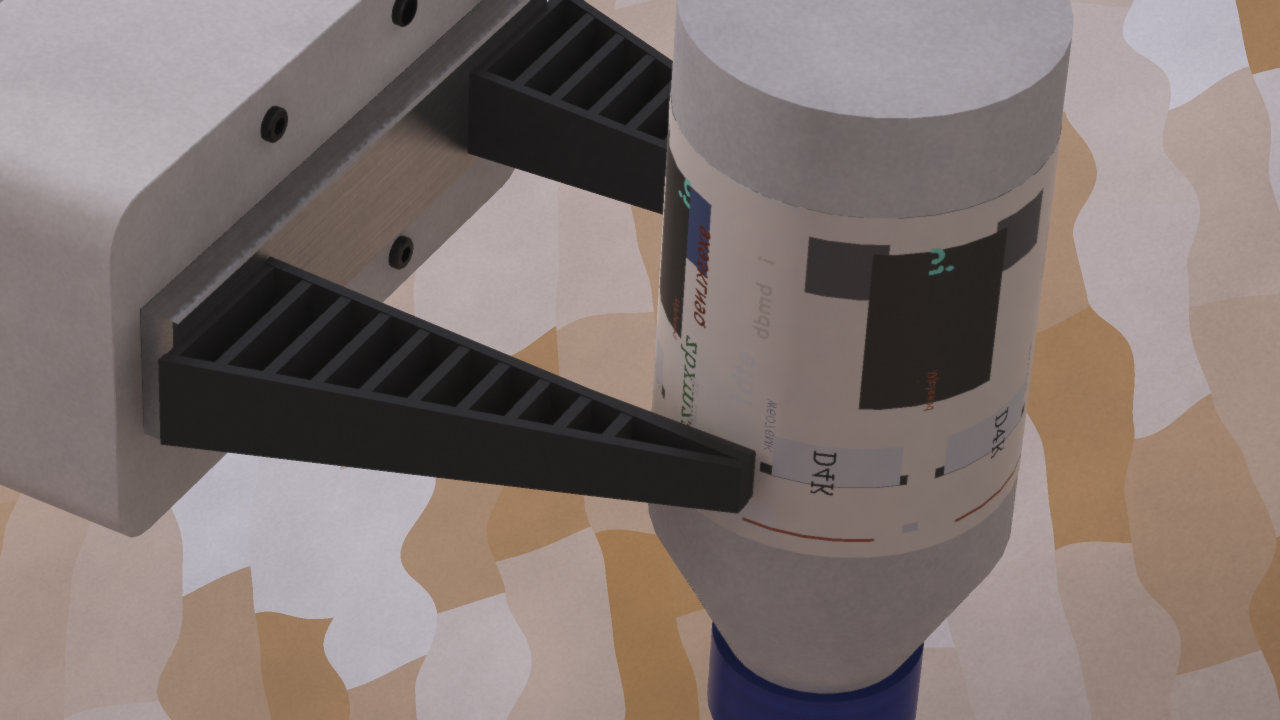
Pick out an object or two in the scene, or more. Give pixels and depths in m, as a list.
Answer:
- bottle [852, 324]: 0.561 m

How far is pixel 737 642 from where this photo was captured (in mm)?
610

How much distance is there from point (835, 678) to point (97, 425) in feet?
0.350

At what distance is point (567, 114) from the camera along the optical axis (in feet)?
2.080

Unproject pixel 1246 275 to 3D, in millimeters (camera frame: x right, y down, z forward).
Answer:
(114, -16, 837)

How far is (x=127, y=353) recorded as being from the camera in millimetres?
587

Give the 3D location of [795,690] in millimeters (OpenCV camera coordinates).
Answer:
(22, 46, 615)

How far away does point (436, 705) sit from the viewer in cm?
82.9

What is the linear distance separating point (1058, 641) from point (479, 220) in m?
0.183

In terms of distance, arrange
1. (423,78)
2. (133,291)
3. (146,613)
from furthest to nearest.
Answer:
(146,613)
(423,78)
(133,291)

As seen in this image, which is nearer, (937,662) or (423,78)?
(423,78)

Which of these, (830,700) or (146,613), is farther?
(146,613)

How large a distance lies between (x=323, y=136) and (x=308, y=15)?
0.018m

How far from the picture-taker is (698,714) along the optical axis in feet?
2.647

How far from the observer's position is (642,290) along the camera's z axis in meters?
0.887

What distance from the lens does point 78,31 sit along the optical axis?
0.605 metres

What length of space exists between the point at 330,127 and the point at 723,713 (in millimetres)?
99

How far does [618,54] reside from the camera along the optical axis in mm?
649
